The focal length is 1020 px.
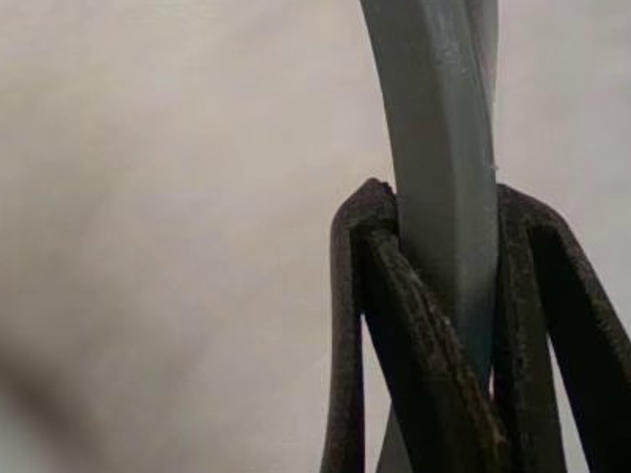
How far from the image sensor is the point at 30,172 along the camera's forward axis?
58.1 centimetres

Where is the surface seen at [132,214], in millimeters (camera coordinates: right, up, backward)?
(-103, 12, -588)

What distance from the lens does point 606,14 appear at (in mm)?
607

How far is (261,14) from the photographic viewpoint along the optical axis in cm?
59.0

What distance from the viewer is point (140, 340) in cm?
59.2

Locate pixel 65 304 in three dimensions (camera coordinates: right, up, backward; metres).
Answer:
(-0.141, -0.039, -0.587)

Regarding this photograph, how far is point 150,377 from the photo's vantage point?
0.593m

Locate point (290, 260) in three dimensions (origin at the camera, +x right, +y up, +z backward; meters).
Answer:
(-0.014, -0.014, -0.595)

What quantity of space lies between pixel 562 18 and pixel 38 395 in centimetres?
37.8

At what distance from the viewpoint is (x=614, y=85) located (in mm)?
609

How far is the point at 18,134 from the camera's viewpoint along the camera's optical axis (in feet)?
1.899

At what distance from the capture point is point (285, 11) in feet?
1.938

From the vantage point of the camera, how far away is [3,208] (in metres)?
0.580
